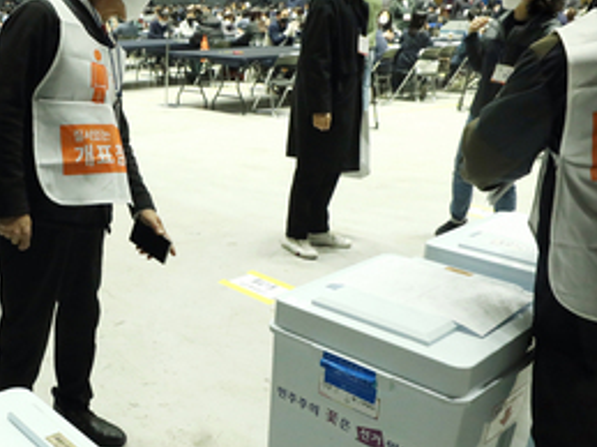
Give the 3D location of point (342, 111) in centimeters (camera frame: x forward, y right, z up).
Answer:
(346, 18, 54)

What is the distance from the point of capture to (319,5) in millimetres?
3244

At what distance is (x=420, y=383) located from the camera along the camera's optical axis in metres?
1.27

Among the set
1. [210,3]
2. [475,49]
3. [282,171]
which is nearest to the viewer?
[475,49]

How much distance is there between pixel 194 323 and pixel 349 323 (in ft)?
4.92

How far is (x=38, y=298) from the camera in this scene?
159 centimetres

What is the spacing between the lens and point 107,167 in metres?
1.57

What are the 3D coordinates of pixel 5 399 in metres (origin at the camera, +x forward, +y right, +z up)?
(0.92, -0.43, -0.26)

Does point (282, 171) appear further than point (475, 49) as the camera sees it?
Yes

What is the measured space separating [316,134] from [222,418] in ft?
5.70

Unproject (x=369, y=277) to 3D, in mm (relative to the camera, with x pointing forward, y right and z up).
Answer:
(1515, 135, -117)

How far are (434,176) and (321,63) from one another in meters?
2.41

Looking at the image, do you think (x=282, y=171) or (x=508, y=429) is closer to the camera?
(x=508, y=429)

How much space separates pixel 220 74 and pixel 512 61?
7.31m

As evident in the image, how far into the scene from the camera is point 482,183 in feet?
4.73

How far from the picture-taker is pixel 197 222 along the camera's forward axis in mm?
3985

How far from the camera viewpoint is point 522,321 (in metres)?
1.42

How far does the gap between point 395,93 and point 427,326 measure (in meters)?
8.76

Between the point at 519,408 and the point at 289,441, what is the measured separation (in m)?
0.46

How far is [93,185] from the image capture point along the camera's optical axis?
154 centimetres

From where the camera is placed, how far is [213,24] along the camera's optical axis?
11681 millimetres

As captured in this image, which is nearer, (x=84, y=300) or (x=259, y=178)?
(x=84, y=300)

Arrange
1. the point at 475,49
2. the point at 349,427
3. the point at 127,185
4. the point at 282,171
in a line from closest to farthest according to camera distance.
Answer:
the point at 349,427 → the point at 127,185 → the point at 475,49 → the point at 282,171
